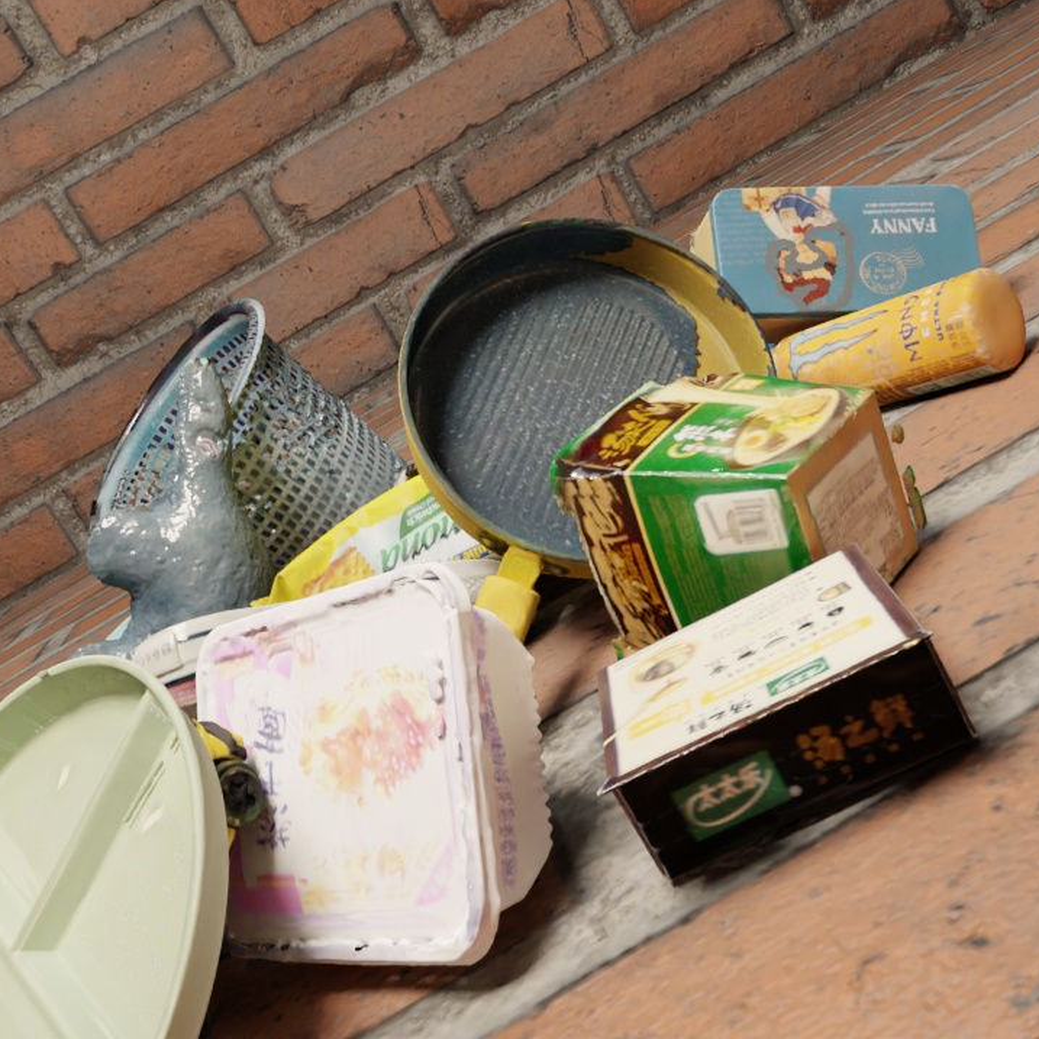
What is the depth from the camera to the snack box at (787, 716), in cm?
46.1
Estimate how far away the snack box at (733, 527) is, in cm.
57.3
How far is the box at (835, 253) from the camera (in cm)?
84.1
